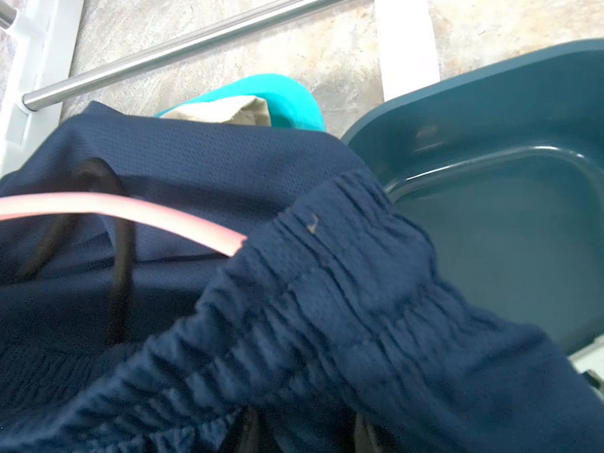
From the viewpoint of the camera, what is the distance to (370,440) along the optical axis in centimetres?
6.8

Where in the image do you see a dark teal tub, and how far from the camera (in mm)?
(574, 99), 163 mm

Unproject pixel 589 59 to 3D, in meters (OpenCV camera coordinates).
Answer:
(0.132, -0.071, 0.147)

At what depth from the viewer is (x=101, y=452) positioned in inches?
3.50

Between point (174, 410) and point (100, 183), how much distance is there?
0.339ft

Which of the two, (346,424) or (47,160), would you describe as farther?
(47,160)

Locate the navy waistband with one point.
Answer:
(322, 269)

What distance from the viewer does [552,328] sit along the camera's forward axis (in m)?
0.17

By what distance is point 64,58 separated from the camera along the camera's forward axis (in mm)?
395

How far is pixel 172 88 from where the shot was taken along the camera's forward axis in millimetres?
332

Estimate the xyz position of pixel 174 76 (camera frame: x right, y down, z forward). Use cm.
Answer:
(-12.6, -13.9, 33.5)

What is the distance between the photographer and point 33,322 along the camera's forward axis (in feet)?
0.49

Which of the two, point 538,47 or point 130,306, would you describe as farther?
point 538,47

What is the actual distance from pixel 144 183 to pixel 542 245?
210mm

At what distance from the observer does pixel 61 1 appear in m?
0.40

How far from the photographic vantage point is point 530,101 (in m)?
0.17

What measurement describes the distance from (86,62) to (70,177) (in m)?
0.33

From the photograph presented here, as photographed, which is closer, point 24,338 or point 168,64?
point 24,338
